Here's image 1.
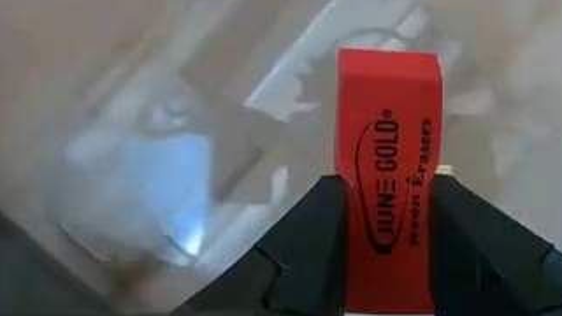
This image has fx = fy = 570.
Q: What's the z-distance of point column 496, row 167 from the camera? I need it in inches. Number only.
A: 8.1
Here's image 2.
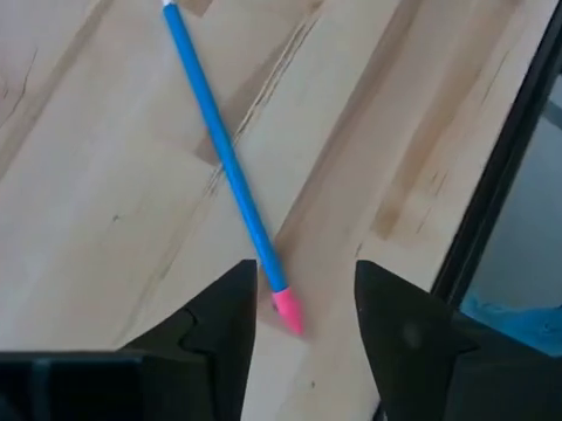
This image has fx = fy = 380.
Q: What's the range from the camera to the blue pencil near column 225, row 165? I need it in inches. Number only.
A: 7.4
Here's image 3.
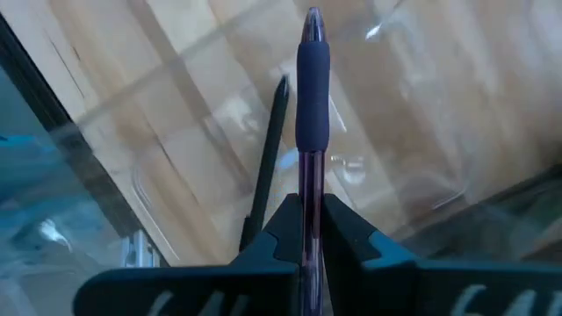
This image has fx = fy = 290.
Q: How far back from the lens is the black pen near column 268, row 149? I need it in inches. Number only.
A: 8.0
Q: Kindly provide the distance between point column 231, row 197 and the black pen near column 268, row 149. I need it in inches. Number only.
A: 1.9
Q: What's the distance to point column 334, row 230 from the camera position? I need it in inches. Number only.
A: 3.0
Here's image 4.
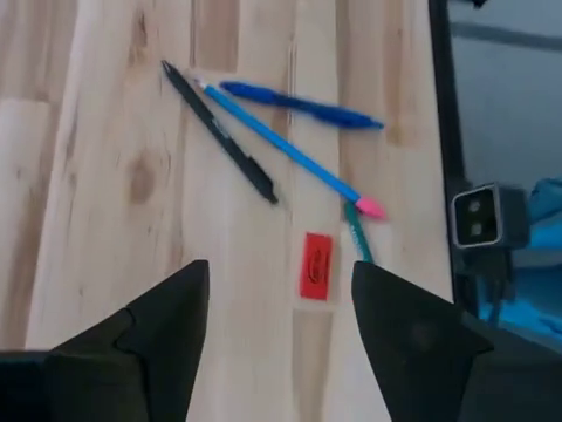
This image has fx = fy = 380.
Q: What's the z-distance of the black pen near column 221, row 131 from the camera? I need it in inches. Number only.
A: 11.6
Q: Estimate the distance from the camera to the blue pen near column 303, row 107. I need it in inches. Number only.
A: 12.5
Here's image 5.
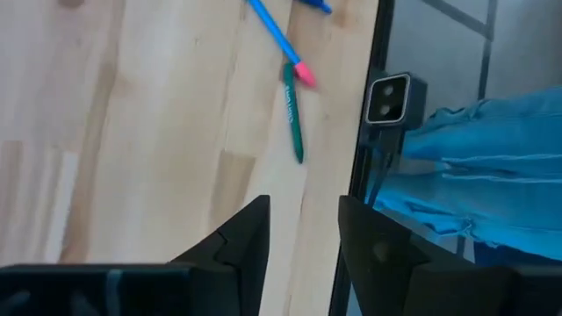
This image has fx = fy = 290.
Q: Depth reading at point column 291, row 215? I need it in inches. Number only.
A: 10.2
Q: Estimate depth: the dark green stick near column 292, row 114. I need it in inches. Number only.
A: 9.9
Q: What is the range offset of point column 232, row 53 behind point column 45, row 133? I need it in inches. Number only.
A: 1.9
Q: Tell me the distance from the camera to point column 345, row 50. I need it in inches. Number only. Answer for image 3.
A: 7.8
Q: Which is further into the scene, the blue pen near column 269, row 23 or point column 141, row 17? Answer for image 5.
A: blue pen near column 269, row 23
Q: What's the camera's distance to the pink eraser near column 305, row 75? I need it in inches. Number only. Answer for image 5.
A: 9.9
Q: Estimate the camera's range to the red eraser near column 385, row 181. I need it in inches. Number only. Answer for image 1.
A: 3.8
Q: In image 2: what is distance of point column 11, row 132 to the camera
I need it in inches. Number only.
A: 6.7
